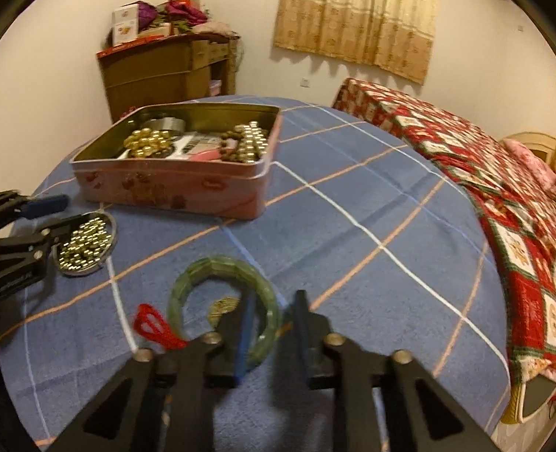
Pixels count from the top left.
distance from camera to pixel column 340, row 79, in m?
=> About 1.831 metres from the camera.
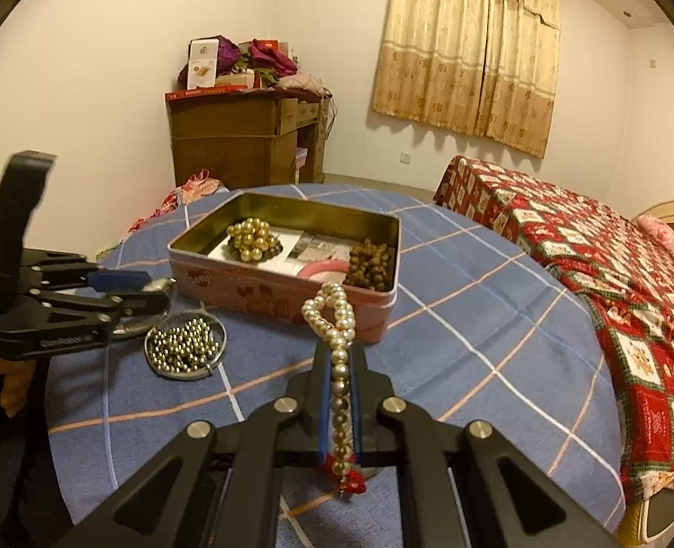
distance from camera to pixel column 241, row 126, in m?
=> About 1.080 metres from the camera.
